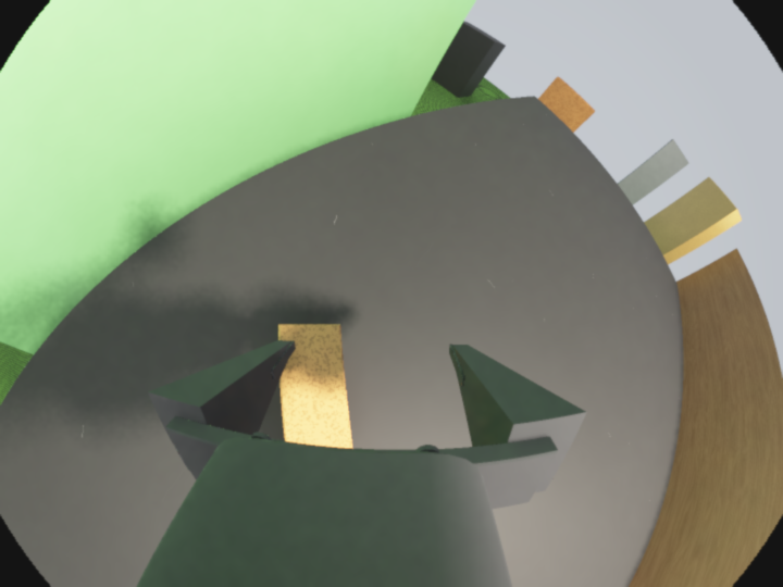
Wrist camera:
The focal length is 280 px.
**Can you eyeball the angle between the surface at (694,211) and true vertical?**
0 degrees.

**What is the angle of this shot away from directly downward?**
30 degrees.

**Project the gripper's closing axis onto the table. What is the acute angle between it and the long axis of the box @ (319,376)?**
82 degrees.

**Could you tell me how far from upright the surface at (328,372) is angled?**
90 degrees.

